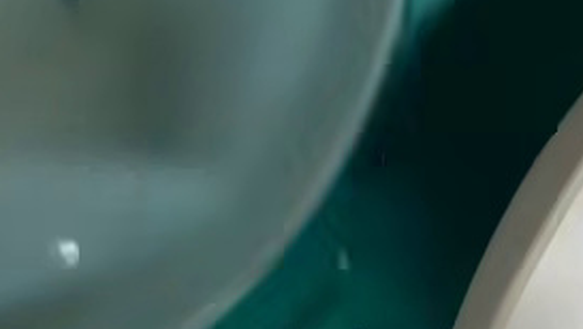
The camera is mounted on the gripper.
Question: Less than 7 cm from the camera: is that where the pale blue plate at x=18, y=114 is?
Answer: Nope.

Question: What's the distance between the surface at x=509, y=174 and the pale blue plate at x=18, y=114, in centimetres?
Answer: 9.0 cm.

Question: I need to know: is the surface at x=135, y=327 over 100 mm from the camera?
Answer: Yep.

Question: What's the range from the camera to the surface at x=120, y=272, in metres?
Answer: 0.135 m.

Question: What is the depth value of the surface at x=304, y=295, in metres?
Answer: 0.140 m.

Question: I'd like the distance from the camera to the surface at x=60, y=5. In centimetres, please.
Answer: 12.7 cm.

